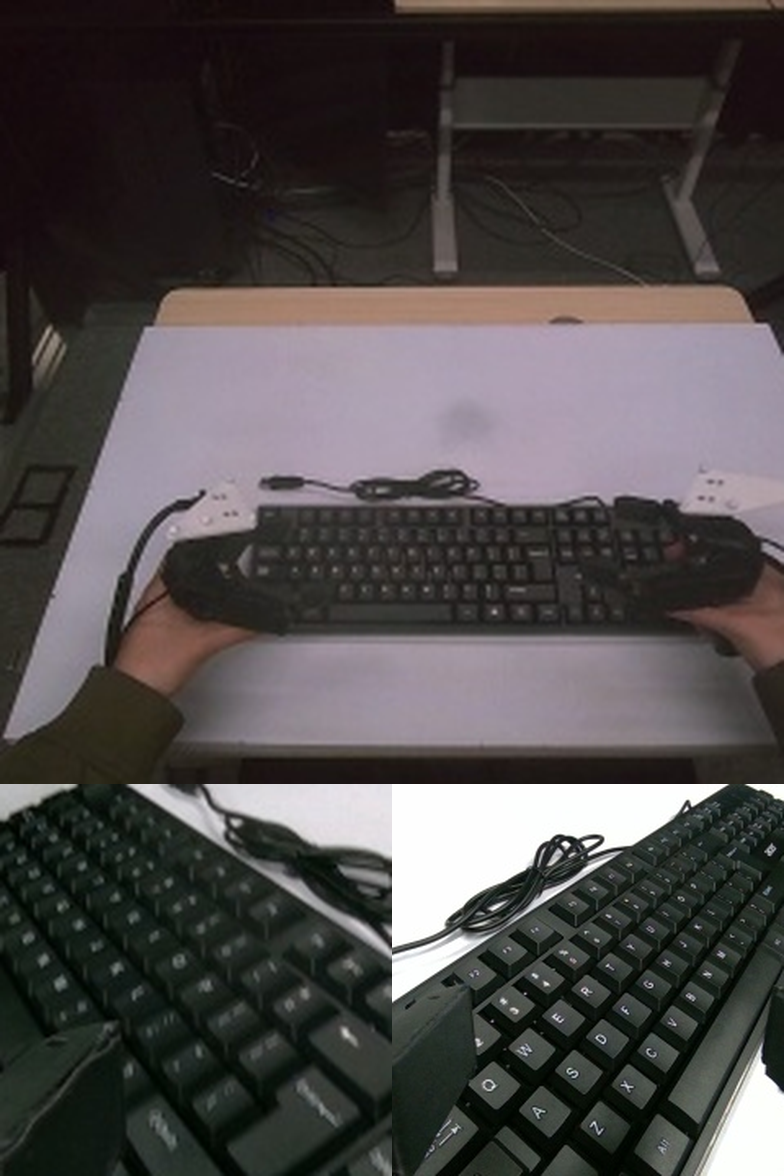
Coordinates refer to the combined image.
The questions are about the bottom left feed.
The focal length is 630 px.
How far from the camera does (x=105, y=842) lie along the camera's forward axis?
1.015ft

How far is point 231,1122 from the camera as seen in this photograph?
0.171 m

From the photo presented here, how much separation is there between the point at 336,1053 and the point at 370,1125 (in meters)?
0.024

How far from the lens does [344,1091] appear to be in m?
0.170

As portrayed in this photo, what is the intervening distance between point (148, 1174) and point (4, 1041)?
8.3 cm

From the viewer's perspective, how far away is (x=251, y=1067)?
0.593 ft

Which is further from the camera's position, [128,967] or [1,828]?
[1,828]

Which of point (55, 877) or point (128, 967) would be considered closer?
point (128, 967)

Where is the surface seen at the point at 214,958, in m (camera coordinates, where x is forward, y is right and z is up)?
(0.223, 0.008, 0.007)

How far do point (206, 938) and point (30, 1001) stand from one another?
69 mm

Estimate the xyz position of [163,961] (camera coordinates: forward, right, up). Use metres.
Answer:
(0.230, -0.011, 0.006)

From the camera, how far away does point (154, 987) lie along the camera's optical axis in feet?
0.754

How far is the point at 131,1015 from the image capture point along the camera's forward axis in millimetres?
213

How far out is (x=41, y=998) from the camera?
0.235 m

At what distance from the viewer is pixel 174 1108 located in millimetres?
187

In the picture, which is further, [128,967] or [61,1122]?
[128,967]

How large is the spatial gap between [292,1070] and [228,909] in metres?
0.088
